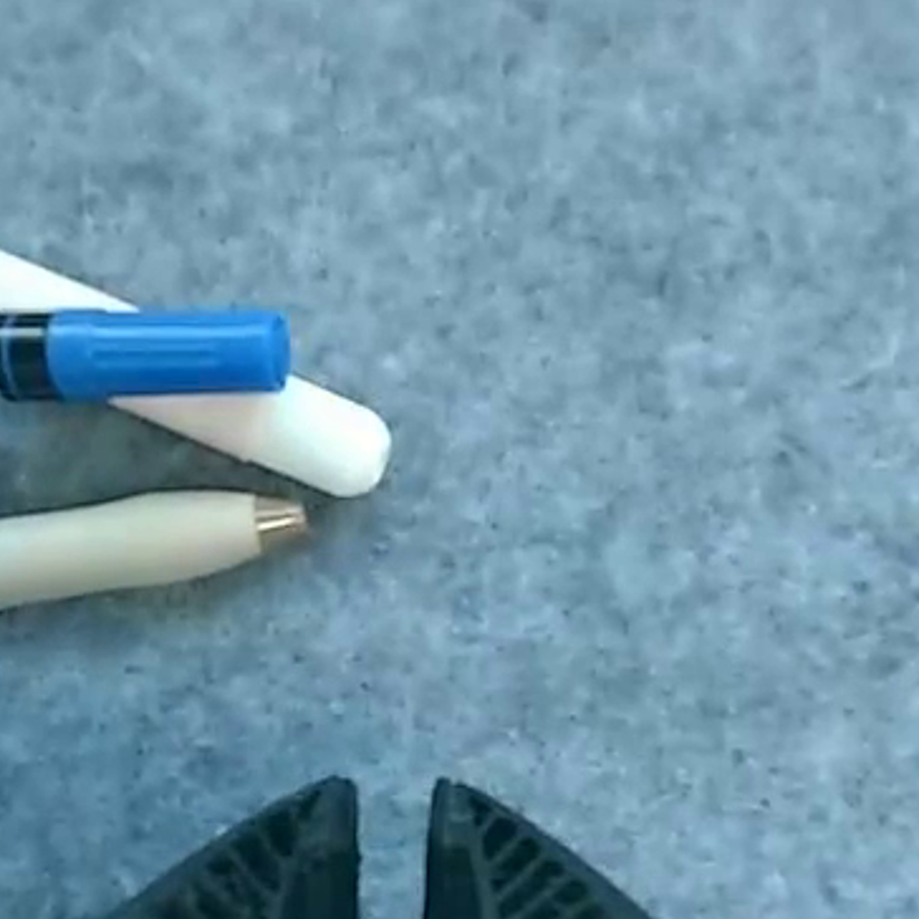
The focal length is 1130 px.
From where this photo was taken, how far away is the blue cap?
Around 12.3 cm.
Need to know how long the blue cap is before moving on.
Around 2.6 cm long.
